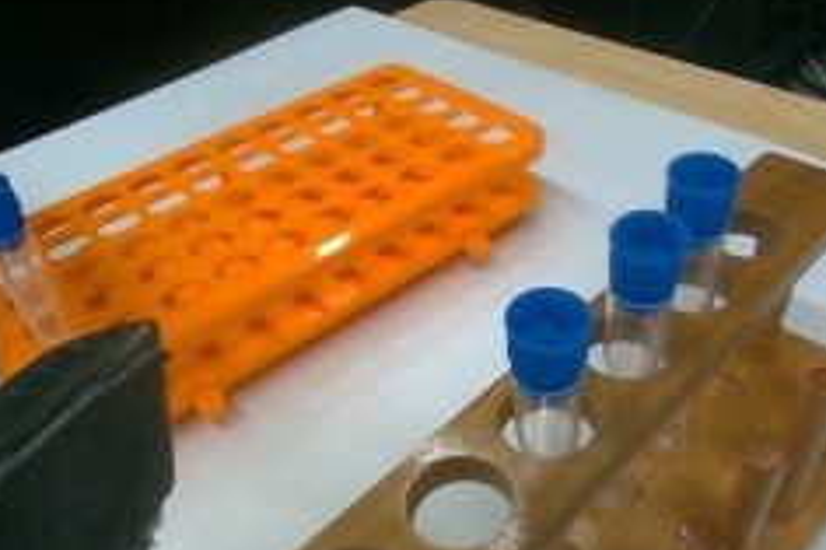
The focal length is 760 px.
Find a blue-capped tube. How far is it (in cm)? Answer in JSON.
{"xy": [547, 317], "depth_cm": 14.6}
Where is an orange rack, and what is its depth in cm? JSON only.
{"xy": [243, 239], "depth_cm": 30.6}
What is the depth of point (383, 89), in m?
0.399
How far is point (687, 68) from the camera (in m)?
0.531
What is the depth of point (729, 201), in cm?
17.0
